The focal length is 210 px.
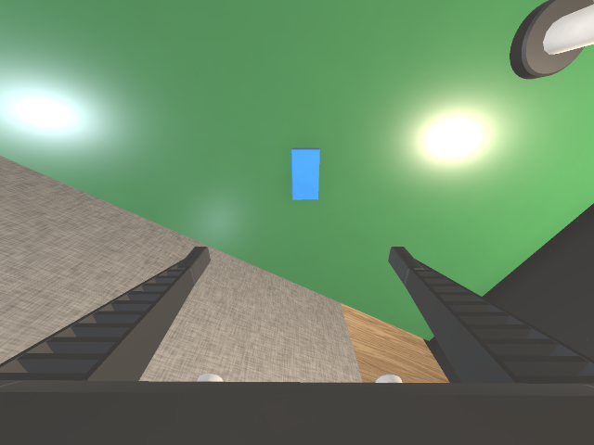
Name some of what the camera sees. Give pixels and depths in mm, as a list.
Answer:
- block (305, 173): 340 mm

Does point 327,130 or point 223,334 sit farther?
point 223,334

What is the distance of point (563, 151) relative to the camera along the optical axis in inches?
14.13

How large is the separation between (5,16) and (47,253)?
504 millimetres

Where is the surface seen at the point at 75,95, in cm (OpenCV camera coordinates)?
(-32.7, -18.7, 31.0)

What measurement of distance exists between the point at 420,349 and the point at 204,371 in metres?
1.658

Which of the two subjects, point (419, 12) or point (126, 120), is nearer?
point (419, 12)

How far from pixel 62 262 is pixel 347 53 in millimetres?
786

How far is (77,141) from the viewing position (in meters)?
0.336

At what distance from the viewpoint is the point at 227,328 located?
61.4 cm

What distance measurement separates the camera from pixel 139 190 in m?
0.371

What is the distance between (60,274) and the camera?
50.9cm

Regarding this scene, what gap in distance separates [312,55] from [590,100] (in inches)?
17.34

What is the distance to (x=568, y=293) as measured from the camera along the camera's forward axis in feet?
1.237

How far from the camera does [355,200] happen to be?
1.271ft

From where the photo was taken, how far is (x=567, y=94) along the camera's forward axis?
1.060ft

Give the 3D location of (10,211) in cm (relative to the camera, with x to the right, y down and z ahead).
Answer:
(-78.1, -2.9, 57.2)
